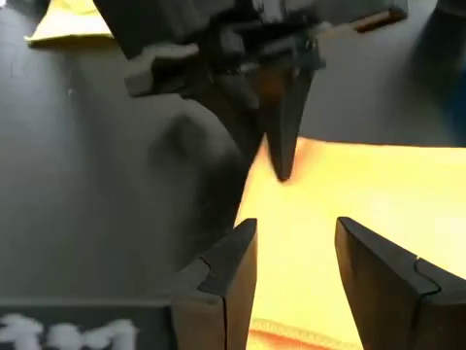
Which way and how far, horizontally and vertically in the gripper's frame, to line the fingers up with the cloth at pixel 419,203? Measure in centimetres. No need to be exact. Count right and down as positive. (9, 3)
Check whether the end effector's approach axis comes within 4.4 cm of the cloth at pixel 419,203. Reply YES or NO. NO
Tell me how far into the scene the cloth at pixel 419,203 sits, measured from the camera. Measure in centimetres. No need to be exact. 20
